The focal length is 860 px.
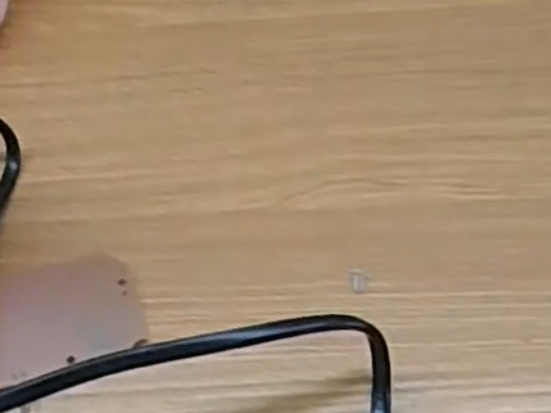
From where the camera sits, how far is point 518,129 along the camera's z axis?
300 mm

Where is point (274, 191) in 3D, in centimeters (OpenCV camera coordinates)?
(0.0, -0.5, 29.0)

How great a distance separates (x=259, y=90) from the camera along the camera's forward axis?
0.322 metres

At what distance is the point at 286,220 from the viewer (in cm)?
28.2

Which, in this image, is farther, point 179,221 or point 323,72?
point 323,72

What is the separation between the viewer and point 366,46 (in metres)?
0.330

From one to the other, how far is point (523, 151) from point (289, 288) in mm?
95

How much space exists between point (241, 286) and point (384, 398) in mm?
57

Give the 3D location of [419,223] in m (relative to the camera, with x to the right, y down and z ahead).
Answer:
(0.046, 0.005, 0.277)

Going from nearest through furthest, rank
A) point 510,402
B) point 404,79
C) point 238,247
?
1. point 510,402
2. point 238,247
3. point 404,79

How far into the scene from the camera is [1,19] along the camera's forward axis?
341mm

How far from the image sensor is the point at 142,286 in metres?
0.269

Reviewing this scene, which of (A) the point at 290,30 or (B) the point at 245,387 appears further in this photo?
(A) the point at 290,30

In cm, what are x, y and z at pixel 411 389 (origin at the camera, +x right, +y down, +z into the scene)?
(3.8, 5.1, 24.5)

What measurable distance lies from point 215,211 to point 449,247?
77 millimetres

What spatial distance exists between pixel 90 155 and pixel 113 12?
80 millimetres

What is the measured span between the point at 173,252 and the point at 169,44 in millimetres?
104

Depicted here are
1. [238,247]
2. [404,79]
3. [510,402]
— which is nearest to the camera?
[510,402]

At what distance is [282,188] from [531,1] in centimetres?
13.1

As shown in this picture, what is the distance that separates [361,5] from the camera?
34.3 cm

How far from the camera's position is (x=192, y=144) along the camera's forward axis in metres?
0.307

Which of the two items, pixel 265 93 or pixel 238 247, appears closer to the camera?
pixel 238 247

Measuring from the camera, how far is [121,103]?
1.056 ft
